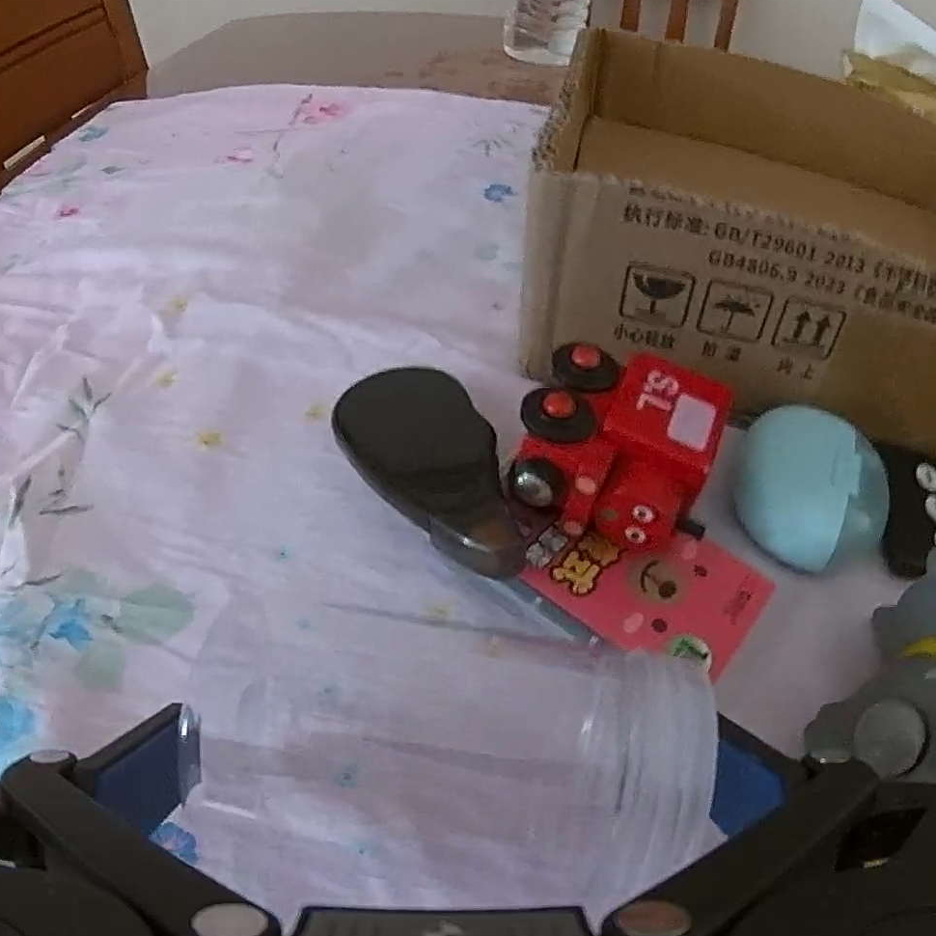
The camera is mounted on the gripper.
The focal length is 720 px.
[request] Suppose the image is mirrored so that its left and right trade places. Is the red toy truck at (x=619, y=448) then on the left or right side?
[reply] left
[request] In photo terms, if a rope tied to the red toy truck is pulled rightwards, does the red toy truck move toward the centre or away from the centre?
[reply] away from the centre
